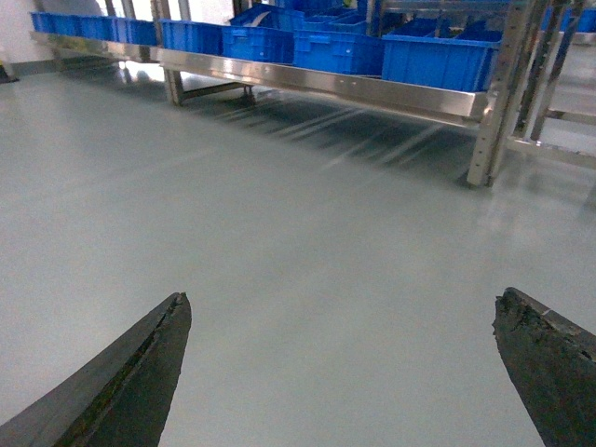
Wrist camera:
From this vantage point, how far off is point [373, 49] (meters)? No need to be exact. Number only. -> 1.54
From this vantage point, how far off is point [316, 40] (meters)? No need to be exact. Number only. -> 1.51
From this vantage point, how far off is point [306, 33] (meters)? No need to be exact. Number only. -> 1.51
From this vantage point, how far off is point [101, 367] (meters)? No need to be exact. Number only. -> 0.07
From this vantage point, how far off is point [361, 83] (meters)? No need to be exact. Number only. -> 1.38
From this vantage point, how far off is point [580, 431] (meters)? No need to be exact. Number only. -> 0.07
